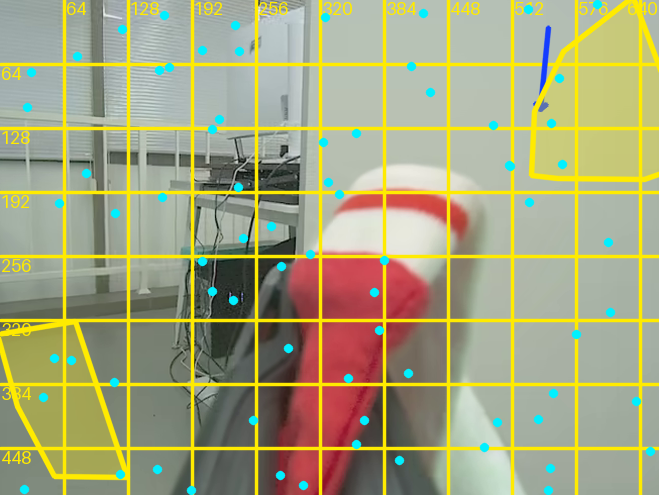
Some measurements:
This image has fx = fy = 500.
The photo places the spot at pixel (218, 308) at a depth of 2.15 m.
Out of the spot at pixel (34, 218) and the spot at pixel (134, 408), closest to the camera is the spot at pixel (134, 408).
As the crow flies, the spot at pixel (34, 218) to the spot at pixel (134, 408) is 1.45 m.
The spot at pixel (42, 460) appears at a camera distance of 1.48 m.
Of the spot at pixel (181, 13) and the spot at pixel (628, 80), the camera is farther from the spot at pixel (181, 13).
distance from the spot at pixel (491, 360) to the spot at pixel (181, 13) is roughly 2.89 m
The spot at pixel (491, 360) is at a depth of 0.73 m.
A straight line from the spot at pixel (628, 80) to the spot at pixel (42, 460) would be 1.76 m long.
